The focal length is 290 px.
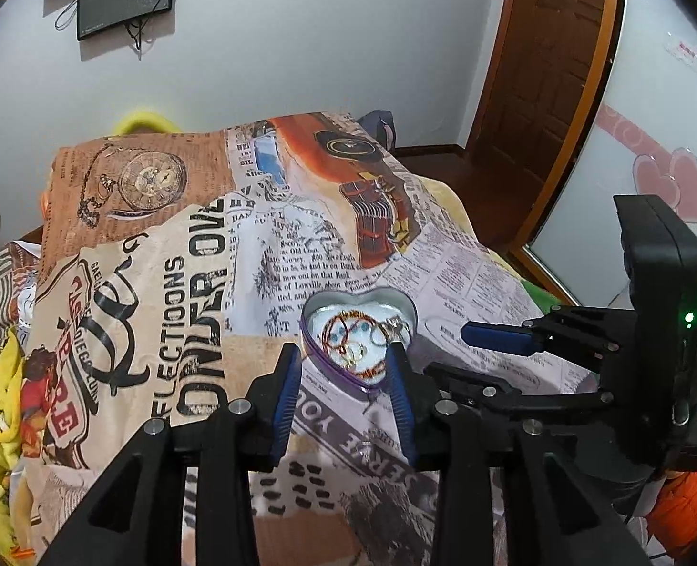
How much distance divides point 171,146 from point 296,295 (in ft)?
1.650

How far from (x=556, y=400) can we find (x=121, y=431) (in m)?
0.269

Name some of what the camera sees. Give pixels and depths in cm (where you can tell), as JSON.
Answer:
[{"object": "wooden door", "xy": [549, 90], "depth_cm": 113.3}, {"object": "bedspread", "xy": [177, 305], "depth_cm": 24.6}, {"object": "purple heart-shaped tin", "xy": [394, 302], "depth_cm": 26.2}, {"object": "red beaded bracelet", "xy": [344, 331]}]

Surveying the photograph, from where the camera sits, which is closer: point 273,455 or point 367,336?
point 273,455

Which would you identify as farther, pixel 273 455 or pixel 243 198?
pixel 243 198

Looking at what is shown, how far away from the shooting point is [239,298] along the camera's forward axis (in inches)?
9.63

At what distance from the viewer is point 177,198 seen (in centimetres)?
40.4

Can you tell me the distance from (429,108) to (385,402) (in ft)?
6.273

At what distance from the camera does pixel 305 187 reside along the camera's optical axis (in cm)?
48.9

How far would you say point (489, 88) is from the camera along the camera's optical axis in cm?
149.2

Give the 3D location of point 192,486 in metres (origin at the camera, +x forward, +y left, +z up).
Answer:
(0.129, 0.095, -0.126)

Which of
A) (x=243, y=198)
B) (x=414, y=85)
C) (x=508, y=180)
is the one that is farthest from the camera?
(x=508, y=180)

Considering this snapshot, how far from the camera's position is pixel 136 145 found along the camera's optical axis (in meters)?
0.407

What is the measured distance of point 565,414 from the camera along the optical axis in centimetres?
9.3

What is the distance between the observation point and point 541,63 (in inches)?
42.27

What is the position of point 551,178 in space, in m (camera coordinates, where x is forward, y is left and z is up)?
(0.899, -0.806, 0.409)

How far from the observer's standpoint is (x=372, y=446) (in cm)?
19.6

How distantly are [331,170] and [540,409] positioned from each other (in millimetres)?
534
